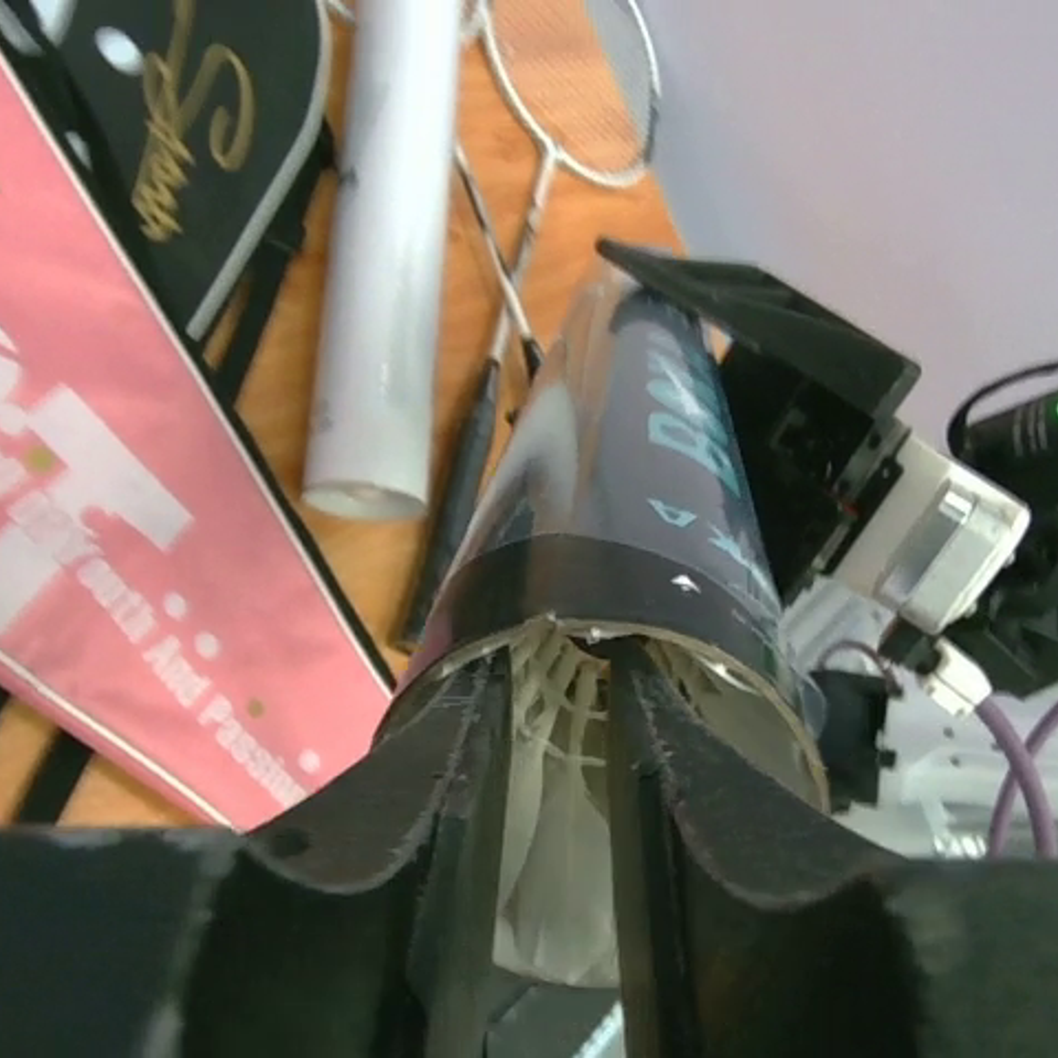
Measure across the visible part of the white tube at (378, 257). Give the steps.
Real size: about 6.1 cm
Edge pixels: (331, 254), (441, 263)
Apparent size = sqrt((441 - 331)^2 + (263 - 254)^2) = 110 px
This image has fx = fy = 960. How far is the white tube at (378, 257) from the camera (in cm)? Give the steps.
Distance from the camera = focal length * real size / apparent size = 960 * 6.1 / 110 = 53.2 cm
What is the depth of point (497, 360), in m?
0.630
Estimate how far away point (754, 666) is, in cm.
13.5
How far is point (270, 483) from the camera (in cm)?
48.2
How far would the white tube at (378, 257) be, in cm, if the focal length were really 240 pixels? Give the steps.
Distance from the camera = focal length * real size / apparent size = 240 * 6.1 / 110 = 13.3 cm
